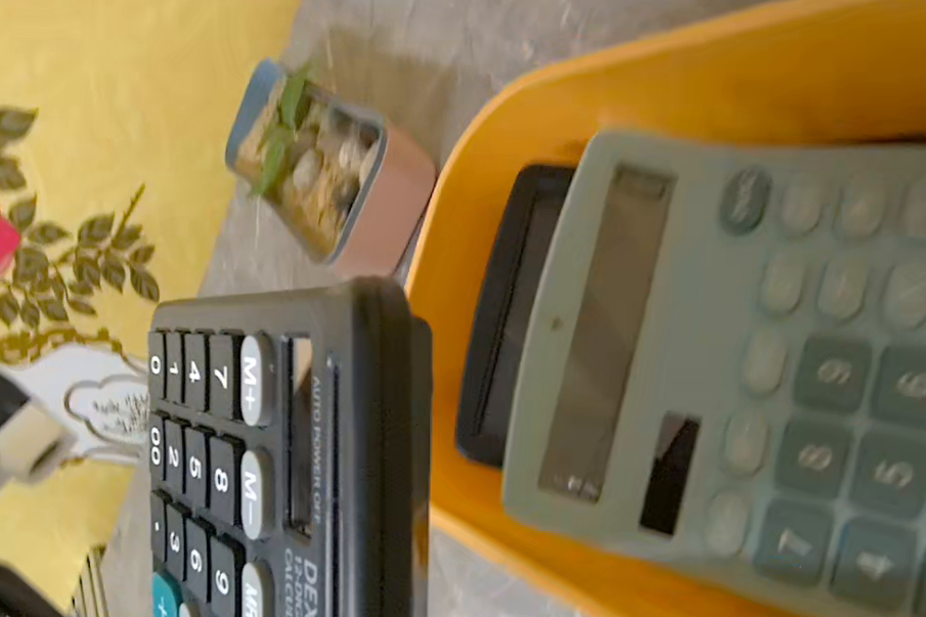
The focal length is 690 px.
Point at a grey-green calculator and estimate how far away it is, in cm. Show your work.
Position in the image: (871, 359)
Edges: (807, 616), (925, 146)
Apparent size = √((925 - 807)² + (616 - 146)²) = 485 px
True size ≈ 12.1 cm
Distance from the camera = focal length × true size / apparent size = 690 × 12.1 / 485 = 17.2 cm
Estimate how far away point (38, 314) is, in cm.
73.3
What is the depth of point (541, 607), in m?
0.288
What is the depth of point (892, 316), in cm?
18.1
